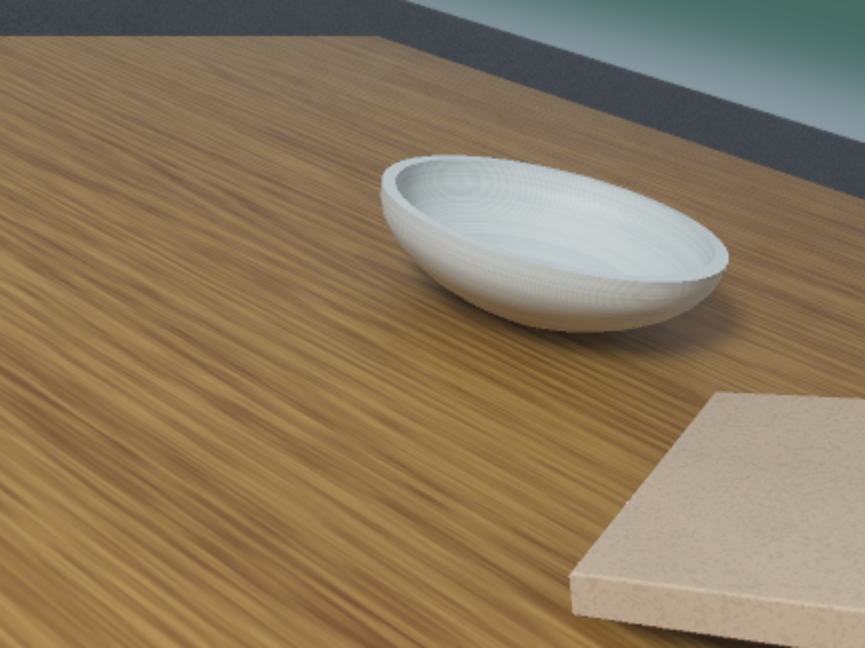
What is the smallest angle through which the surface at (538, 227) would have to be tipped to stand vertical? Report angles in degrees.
51 degrees.
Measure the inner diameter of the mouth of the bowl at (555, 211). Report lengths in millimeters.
103 mm.
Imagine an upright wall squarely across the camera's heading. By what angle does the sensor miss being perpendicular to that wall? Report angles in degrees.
67 degrees.
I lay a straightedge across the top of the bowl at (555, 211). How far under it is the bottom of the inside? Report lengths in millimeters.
30 mm.
